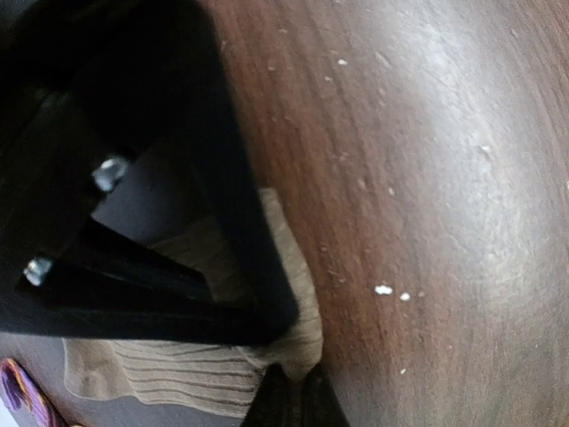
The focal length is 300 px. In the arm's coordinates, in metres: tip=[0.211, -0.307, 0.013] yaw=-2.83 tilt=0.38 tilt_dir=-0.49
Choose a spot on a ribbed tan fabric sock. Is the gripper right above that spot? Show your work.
Ribbed tan fabric sock: at (210, 378)
Where the gripper would land: (295, 377)
Error right in the picture ≈ -0.037 m
Error up in the picture ≈ -0.013 m
Picture right, in the arm's axes = (cos(yaw), sin(yaw)) = (cos(-2.83), sin(-2.83)) = (-0.952, -0.307)
Picture up, in the arm's axes = (-sin(yaw), cos(yaw)) = (0.307, -0.952)
Move = error right × picture right + error up × picture up = -0.037 × (-0.952, -0.307) + (-0.013) × (0.307, -0.952) = (0.031, 0.024) m
New position = tip + move = (0.211, -0.307) + (0.031, 0.024) = (0.242, -0.283) m
Length of the move = √(0.031² + 0.024²) = 0.039 m
Lined up (within 0.02 m)? 0.039 ≥ 0.02, so no
